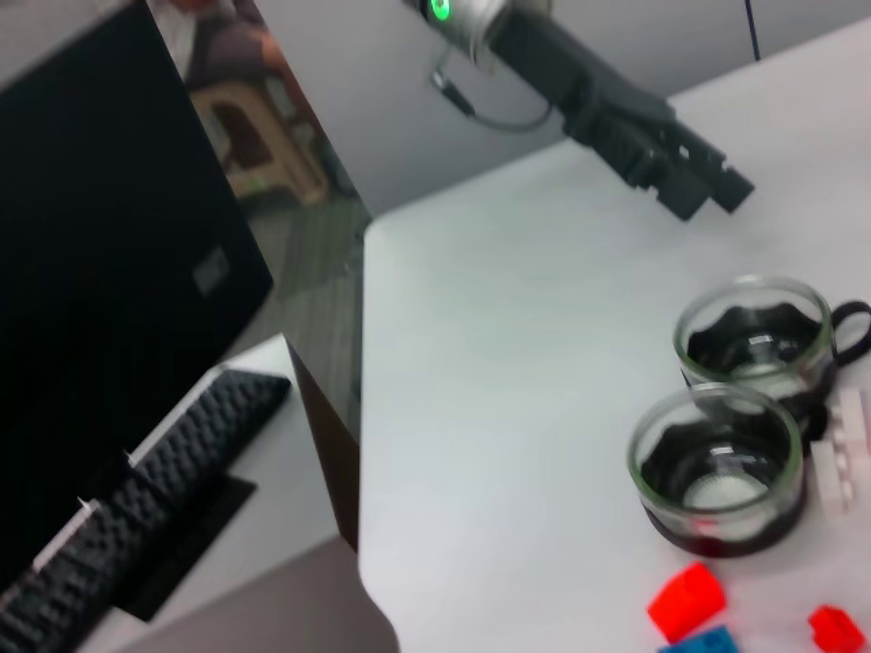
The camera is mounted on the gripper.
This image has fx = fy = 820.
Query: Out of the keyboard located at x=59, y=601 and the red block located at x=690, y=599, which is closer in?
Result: Pretty sure it's the red block.
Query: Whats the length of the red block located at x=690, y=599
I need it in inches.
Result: It's about 1.3 inches long.
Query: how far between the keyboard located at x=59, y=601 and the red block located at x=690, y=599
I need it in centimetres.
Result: Around 68.2 centimetres.
